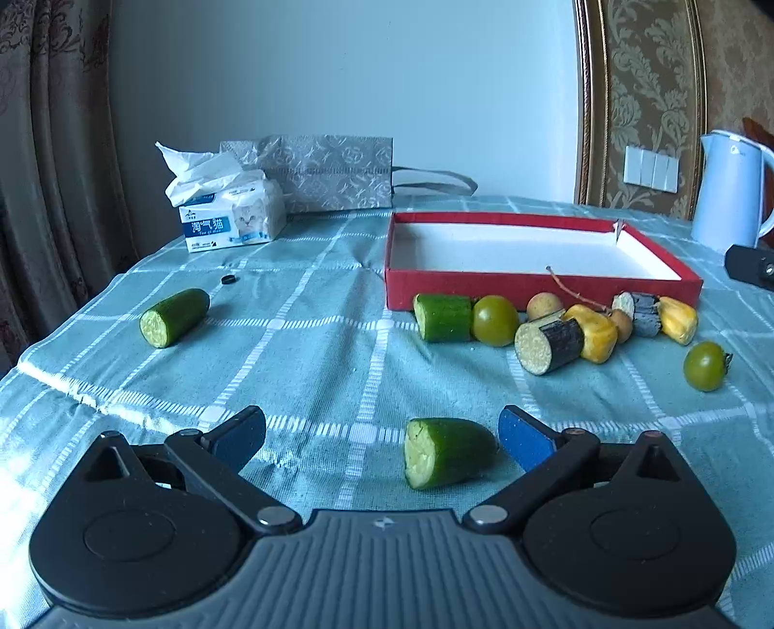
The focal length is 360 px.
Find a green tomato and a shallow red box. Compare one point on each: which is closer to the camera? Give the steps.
Green tomato: at (496, 317), depth ≈ 22.9 cm
Shallow red box: at (474, 254), depth ≈ 38.4 cm
Depths: 22.9 < 38.4
Closer: green tomato
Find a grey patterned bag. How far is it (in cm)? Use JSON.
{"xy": [323, 173], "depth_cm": 53.9}
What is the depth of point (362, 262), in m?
0.376
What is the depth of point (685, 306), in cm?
22.2
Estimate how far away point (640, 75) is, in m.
0.527
